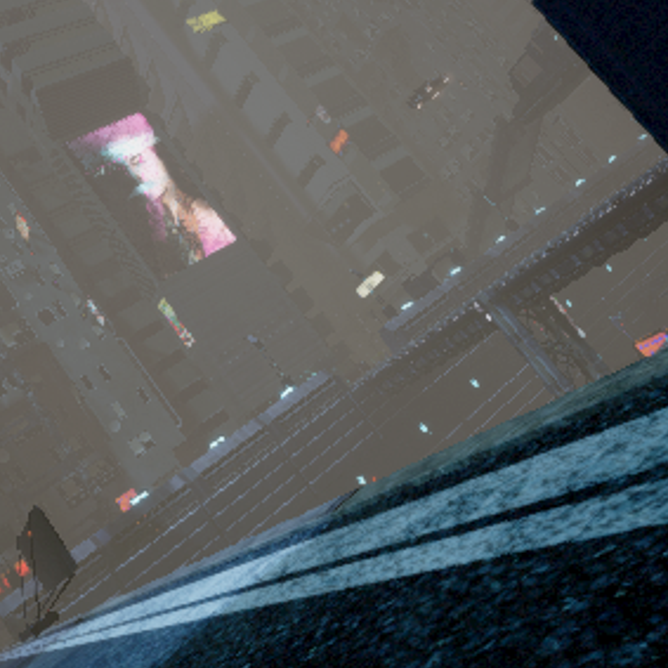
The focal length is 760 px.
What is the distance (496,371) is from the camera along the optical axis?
54.7 metres

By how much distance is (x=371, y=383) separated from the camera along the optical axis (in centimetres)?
4873

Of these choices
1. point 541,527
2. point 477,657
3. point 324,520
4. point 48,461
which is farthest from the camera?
point 48,461

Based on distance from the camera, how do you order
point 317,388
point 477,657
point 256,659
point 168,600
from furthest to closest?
point 317,388, point 168,600, point 256,659, point 477,657

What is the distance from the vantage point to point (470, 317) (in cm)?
4008

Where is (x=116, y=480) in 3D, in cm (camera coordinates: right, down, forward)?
(-1563, 1036, 5239)

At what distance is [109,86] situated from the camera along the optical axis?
60891 mm

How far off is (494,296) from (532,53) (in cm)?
2795

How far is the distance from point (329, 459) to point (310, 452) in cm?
126

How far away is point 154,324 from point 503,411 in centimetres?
2756

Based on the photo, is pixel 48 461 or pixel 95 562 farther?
pixel 48 461

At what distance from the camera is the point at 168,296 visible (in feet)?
190

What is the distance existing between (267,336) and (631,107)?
58396mm

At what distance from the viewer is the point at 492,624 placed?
63.3 inches

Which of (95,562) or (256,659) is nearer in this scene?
(256,659)

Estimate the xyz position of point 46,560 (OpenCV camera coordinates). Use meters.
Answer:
(-9.06, 7.06, 22.82)

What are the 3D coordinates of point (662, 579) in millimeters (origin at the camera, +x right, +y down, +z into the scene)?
(524, 400, 1339)

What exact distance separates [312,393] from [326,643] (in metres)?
46.0

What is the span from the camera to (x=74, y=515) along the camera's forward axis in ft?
165

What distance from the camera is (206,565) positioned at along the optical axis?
6358 millimetres

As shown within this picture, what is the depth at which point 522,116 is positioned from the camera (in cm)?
6114

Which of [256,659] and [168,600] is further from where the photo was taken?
[168,600]

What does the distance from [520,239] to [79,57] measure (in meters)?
38.7
